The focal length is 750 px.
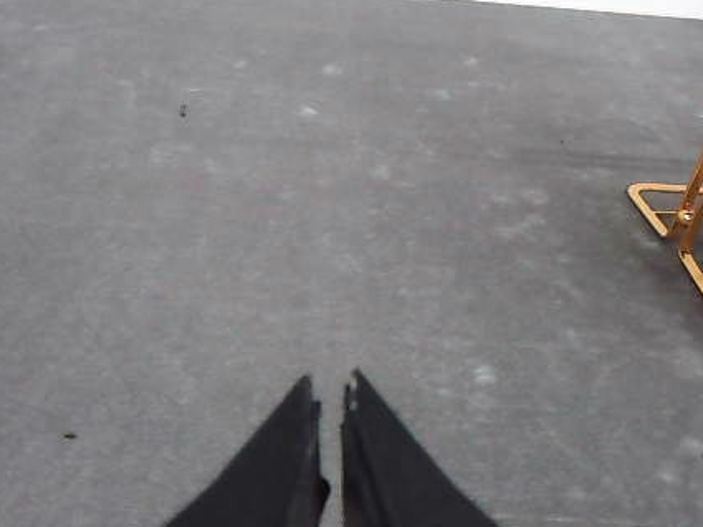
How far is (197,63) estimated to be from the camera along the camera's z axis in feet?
1.69

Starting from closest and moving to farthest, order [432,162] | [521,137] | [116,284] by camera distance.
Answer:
[116,284] → [432,162] → [521,137]

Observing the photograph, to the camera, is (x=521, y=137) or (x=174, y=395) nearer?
(x=174, y=395)

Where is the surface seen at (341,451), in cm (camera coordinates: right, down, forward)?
(-0.1, 2.7, 10.9)

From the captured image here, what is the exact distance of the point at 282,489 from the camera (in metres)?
0.09

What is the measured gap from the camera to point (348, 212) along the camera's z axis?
0.38 meters

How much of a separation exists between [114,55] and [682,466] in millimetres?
426

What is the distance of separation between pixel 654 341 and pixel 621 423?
0.06 metres

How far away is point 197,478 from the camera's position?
9.59 inches

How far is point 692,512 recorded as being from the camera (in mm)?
256

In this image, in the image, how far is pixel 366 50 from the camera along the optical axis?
1.870 feet

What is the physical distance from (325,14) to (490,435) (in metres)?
0.46

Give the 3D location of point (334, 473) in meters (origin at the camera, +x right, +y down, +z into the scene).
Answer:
(-0.003, 0.032, 0.116)

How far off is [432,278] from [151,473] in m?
0.15

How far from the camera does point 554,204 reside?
409 mm

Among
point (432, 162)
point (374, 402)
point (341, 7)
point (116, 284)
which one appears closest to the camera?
point (374, 402)

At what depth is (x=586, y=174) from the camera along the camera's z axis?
44.0cm

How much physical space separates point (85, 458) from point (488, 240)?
21.3cm

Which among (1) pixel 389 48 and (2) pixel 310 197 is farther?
(1) pixel 389 48

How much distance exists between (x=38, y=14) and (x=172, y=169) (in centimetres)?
25.9

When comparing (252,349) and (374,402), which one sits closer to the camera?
(374,402)

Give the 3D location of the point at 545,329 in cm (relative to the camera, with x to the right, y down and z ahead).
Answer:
(8.2, 2.8, 32.3)

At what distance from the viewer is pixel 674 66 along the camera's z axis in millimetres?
607
